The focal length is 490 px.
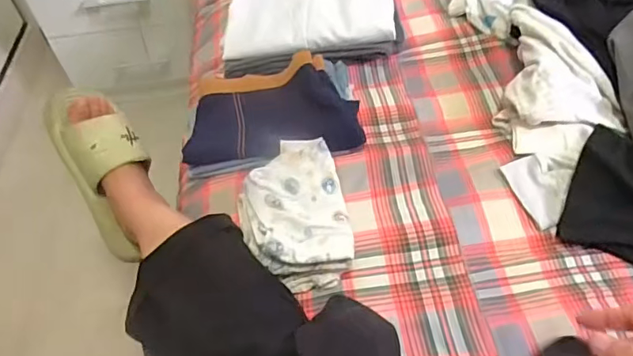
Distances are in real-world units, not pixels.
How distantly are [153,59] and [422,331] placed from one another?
3.563 ft

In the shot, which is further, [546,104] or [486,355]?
[546,104]

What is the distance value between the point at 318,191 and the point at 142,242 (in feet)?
0.74

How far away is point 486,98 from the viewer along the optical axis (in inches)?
27.20

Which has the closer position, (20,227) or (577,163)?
(577,163)

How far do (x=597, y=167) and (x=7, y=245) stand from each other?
1202mm

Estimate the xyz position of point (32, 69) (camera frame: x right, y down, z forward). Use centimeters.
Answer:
(-82.6, -31.6, 143.6)

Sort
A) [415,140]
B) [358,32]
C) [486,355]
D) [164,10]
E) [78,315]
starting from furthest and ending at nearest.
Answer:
[164,10], [78,315], [358,32], [415,140], [486,355]

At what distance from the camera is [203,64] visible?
0.81 meters

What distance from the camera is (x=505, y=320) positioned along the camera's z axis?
488 millimetres

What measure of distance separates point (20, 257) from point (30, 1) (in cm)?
60.9

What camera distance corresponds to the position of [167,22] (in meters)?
1.29

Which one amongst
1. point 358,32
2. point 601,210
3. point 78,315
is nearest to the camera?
point 601,210

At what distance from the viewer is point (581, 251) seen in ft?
1.75

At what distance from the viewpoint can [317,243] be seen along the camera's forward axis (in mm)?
528

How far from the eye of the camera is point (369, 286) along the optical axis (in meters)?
0.52

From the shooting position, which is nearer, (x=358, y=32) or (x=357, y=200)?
(x=357, y=200)

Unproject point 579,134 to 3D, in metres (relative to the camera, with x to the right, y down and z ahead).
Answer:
(0.314, -0.051, 0.589)

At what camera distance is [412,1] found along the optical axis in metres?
0.85

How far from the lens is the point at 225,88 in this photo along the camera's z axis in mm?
681

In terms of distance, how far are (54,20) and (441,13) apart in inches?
37.50

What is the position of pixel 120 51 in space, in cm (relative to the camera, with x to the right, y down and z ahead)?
(-50.8, -33.0, 128.3)

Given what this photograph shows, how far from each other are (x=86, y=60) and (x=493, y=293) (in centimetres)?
119.5
